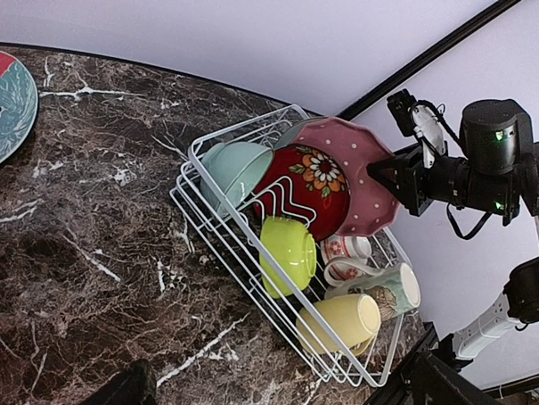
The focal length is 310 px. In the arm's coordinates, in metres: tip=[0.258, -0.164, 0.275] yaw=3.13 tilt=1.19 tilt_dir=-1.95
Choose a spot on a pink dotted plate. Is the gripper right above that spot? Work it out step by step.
Pink dotted plate: pixel (349, 143)
Going straight down, the gripper lands at: (112, 381)
Gap right in the picture ≈ 0.190 m
Gap up in the picture ≈ 0.318 m
Picture right, in the arm's axes = (cos(yaw), sin(yaw)) = (cos(3.13), sin(3.13)) = (-1.000, 0.012)
Picture up, in the arm's axes = (-sin(yaw), cos(yaw)) = (-0.012, -1.000)
Move = gap right · picture right + gap up · picture up = 0.190 · (-1.000, 0.012) + 0.318 · (-0.012, -1.000) = (-0.194, -0.316) m
New position = tip + move = (0.258, -0.164) + (-0.194, -0.316) = (0.064, -0.480) m
Distance to move = √((-0.194)² + (-0.316)²) = 0.371 m
Lined up (within 0.02 m)? 0.371 ≥ 0.02, so no
